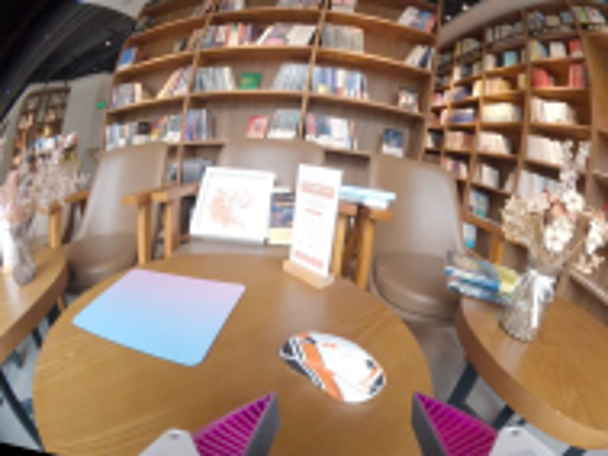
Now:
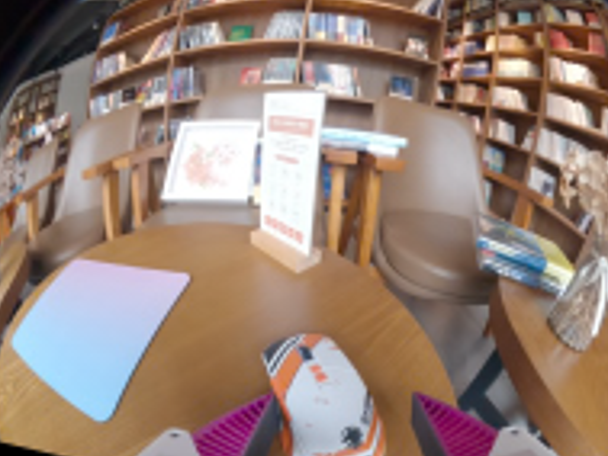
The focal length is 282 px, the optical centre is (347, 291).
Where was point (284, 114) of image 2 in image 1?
[313, 181]
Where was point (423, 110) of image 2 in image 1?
[410, 165]
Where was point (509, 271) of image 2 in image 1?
[470, 290]
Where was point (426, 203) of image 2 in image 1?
[411, 247]
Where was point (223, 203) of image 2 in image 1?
[243, 242]
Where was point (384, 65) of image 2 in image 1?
[378, 118]
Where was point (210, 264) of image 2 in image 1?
[257, 281]
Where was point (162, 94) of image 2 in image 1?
[176, 133]
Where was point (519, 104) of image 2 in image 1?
[502, 148]
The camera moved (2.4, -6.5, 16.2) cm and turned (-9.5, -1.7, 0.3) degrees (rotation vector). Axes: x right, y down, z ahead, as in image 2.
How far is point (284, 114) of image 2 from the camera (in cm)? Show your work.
Same point in image 1: (313, 181)
Lens distortion: too large to triangulate
Depth by eye: about 26.7 cm
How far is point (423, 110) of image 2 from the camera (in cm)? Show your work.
Same point in image 1: (410, 165)
Lens distortion: too large to triangulate
Depth by eye: about 84.1 cm
